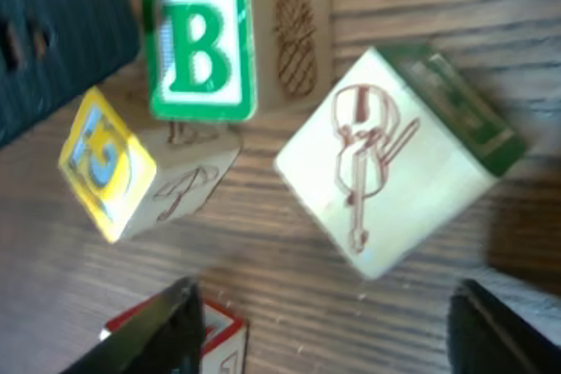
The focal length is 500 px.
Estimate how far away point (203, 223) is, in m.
0.150
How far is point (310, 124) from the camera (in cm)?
8.9
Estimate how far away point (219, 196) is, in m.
0.145
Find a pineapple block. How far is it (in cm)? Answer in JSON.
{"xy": [238, 17], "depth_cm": 9.5}
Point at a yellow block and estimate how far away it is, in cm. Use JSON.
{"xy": [108, 166], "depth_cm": 12.0}
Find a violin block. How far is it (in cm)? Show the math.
Position in the image: (405, 147)
Endpoints: (332, 90), (452, 218)
Span in the image = sqrt((452 - 332)^2 + (218 - 90)^2) = 175 px
Physical span ≈ 2.9 cm
Distance = focal length * physical span / span in the image = 500 * 2.9 / 175 = 8.3 cm
